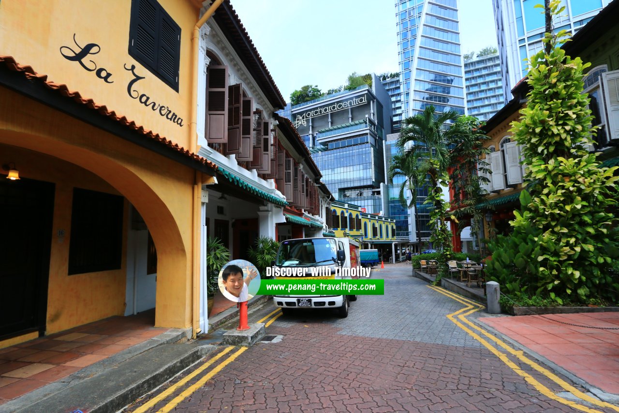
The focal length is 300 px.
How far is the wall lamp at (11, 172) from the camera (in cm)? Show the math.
Edges: (8, 163), (15, 180)
True span ≈ 27.8 cm
Apparent span = sqrt((15 - 8)^2 + (180 - 163)^2) = 18 px
Depth = focal length * true span / apparent span = 300 * 27.8 / 18 = 463.3 cm
